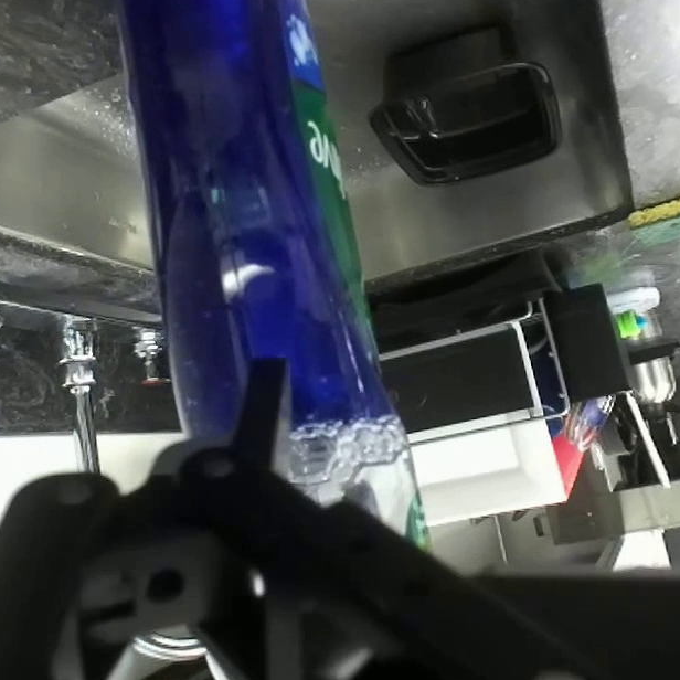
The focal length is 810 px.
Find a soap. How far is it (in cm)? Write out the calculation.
Position in the image: (244, 220)
Opposite edges: (152, 231), (343, 192)
Span in pixels = √((343 − 152)² + (231 − 192)²) = 195 px
Physical span ≈ 4.9 cm
Depth = focal length × physical span / span in pixels = 810 × 4.9 / 195 = 20.4 cm
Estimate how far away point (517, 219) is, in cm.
82.6
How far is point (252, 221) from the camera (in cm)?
18.8
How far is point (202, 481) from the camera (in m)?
0.111
